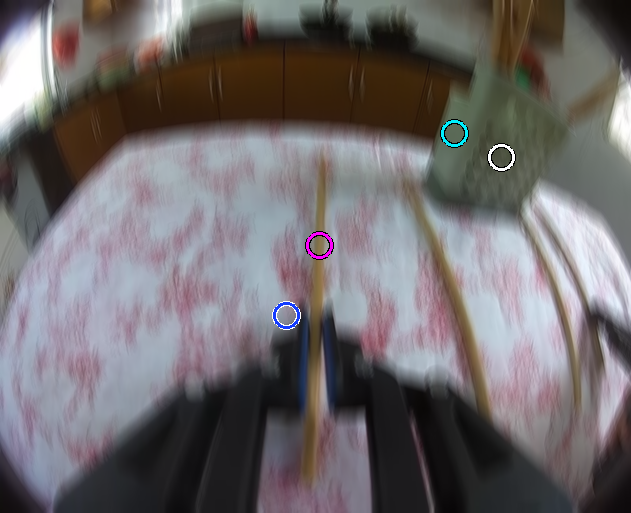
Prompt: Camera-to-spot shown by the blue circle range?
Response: ~12.8 centimeters

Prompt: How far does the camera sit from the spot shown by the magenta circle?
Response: ~15.8 centimeters

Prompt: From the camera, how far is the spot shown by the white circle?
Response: ~14.7 centimeters

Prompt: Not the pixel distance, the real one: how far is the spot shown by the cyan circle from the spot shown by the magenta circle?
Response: ~14.8 centimeters

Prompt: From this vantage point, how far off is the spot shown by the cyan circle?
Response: ~15.7 centimeters

